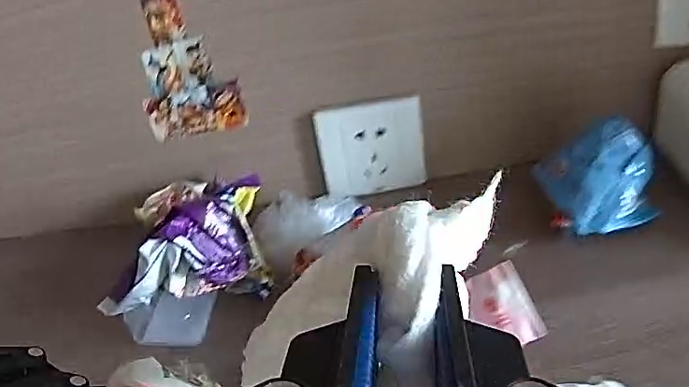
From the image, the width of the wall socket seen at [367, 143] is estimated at 0.087 metres.
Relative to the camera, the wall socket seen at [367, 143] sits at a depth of 0.479 metres.
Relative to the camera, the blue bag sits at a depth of 0.396 metres.
